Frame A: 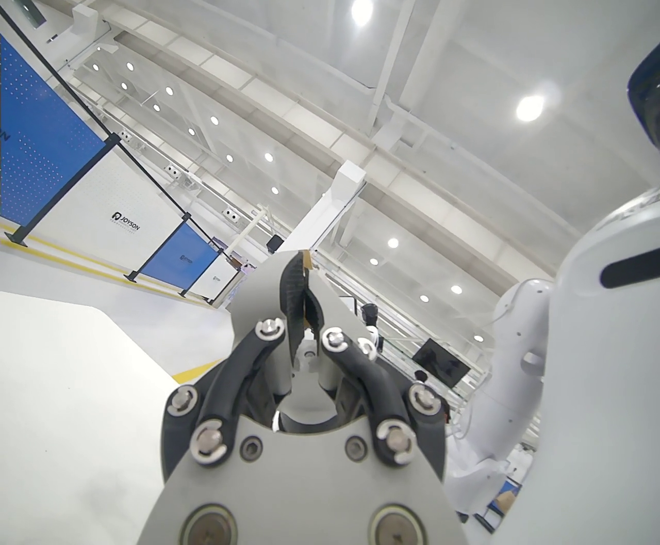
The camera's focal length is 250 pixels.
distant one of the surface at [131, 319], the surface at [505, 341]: the surface at [131, 319]
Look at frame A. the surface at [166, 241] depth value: 3.32 metres
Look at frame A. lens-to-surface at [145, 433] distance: 0.38 metres
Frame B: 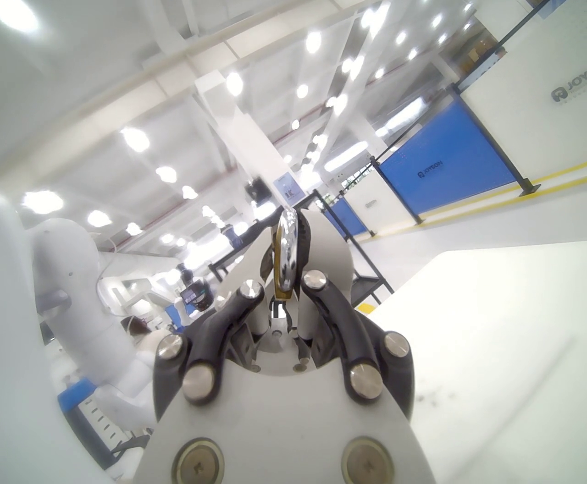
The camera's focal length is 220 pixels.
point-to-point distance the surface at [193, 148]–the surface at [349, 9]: 4.17 metres
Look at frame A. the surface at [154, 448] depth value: 0.37 metres
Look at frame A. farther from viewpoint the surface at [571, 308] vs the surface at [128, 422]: the surface at [128, 422]
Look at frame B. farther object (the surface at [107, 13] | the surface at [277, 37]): the surface at [277, 37]
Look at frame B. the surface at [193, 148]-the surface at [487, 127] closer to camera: the surface at [487, 127]
